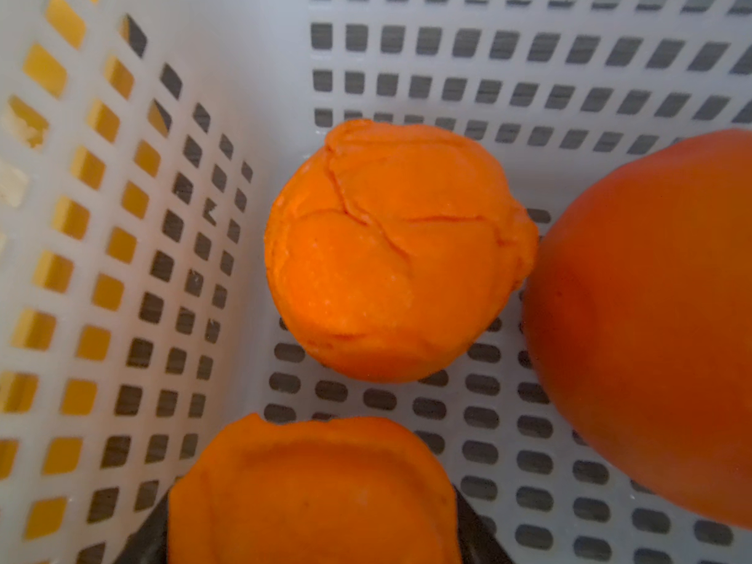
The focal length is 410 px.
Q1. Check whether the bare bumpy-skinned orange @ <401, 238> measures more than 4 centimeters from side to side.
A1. Yes

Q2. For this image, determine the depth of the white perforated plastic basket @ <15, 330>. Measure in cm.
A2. 7.8 centimeters

